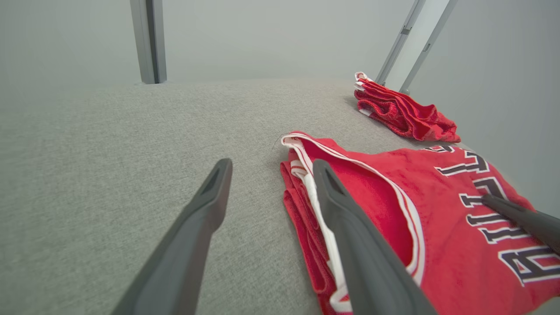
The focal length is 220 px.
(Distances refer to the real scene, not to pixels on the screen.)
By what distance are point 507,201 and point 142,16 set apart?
70.1 centimetres

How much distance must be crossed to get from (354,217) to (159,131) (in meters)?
0.212

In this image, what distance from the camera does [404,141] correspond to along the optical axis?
0.326m

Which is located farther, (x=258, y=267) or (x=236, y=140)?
(x=236, y=140)

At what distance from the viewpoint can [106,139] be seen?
7.63 inches

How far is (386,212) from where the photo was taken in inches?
6.78

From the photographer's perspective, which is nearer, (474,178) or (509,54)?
(474,178)

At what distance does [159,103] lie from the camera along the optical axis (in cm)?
26.4

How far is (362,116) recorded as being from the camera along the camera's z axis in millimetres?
365

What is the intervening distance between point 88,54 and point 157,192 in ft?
1.692

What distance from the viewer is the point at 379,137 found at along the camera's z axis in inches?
12.43

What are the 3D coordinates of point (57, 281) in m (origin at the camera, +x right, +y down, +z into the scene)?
(-0.119, 0.071, 0.107)

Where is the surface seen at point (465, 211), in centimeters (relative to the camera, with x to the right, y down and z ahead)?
(17.0, 5.5, 18.9)

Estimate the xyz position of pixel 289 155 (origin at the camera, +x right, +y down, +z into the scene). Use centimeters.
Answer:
(1.1, 0.5, 21.5)

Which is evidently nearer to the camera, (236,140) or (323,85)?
(236,140)

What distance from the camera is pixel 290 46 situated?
739mm

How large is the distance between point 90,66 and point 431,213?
2.252ft

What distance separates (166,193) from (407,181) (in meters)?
0.210

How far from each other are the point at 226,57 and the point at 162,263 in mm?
681

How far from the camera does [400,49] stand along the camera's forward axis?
3.506ft

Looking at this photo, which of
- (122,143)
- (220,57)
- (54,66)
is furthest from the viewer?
(220,57)

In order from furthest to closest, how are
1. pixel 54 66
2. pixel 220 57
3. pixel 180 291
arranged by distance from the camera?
1. pixel 220 57
2. pixel 54 66
3. pixel 180 291

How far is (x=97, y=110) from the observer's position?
0.752 feet
